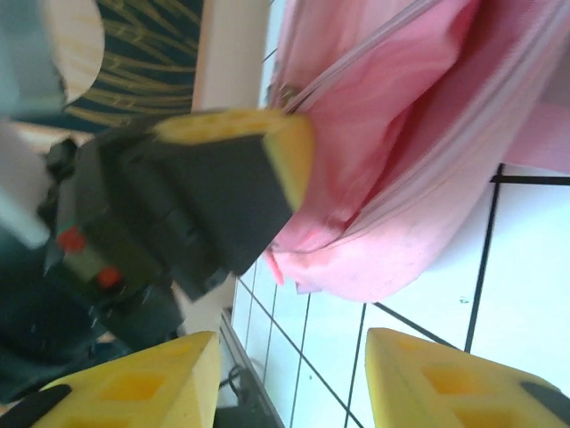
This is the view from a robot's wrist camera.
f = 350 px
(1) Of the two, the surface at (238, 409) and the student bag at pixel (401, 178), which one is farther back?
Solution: the surface at (238, 409)
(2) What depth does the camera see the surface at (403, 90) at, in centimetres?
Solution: around 14 centimetres
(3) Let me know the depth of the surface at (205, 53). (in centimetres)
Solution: around 67 centimetres
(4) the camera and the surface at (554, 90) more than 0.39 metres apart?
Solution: no
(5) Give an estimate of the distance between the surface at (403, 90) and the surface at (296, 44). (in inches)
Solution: around 2 inches
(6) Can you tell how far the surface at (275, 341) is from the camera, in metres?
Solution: around 0.46 metres
